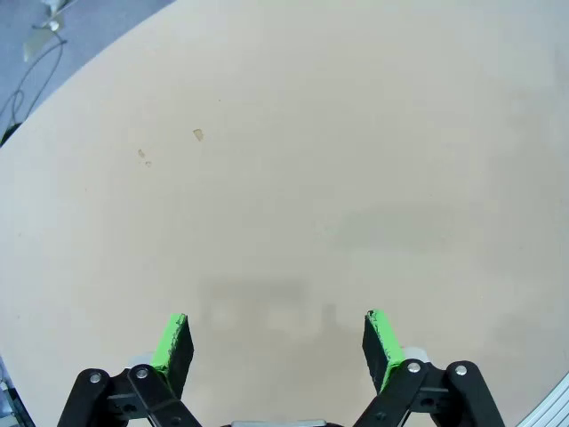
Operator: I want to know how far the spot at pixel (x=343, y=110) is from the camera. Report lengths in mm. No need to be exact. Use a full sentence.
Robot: In camera coordinates, the spot at pixel (x=343, y=110) has a depth of 265 millimetres.
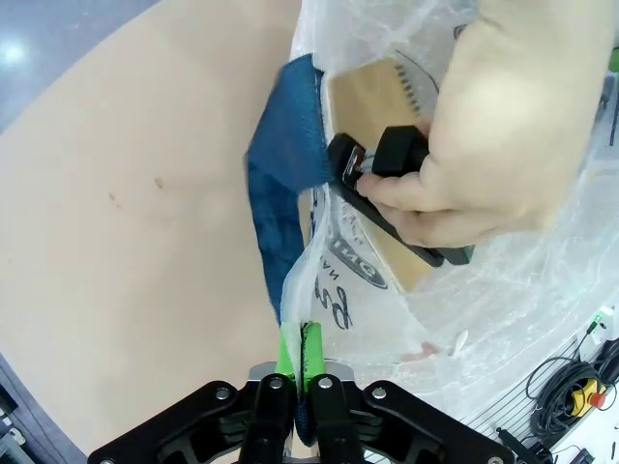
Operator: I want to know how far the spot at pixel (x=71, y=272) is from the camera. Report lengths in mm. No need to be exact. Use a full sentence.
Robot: In camera coordinates, the spot at pixel (x=71, y=272) has a depth of 338 millimetres.
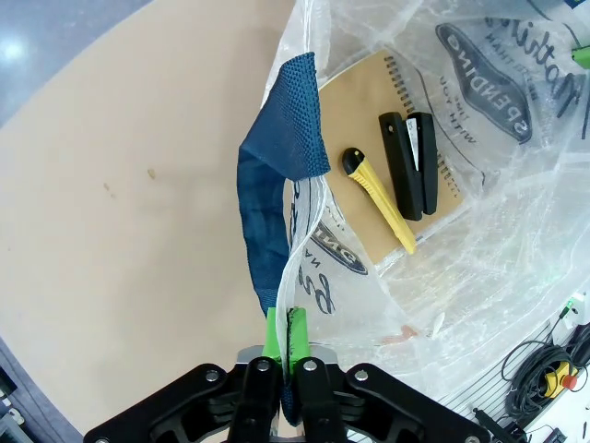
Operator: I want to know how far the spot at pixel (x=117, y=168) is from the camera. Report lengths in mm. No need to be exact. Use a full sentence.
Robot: In camera coordinates, the spot at pixel (x=117, y=168) has a depth of 335 millimetres.
